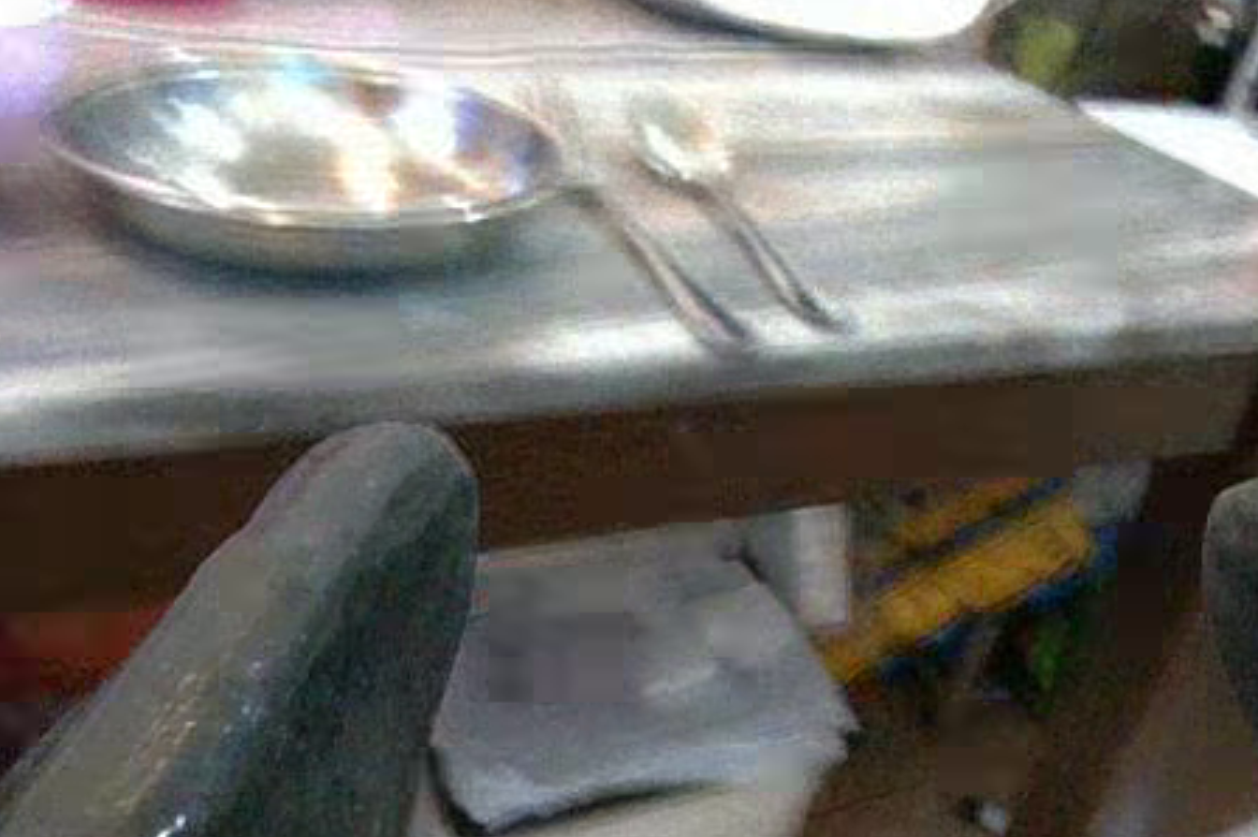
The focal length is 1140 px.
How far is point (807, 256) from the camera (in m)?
0.44
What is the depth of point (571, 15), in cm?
75.3
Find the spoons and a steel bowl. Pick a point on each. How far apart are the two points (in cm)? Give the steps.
Spoons: at (678, 147), depth ~ 51.5 cm
Steel bowl: at (299, 155), depth ~ 41.7 cm
Gap across the image ~ 13.5 cm
Depth gap = 51.5 - 41.7 = 9.8 cm
Distance = sqrt(gap across the image**2 + depth gap**2) = sqrt(13.5**2 + 9.8**2) = 16.7 cm
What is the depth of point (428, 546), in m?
0.09
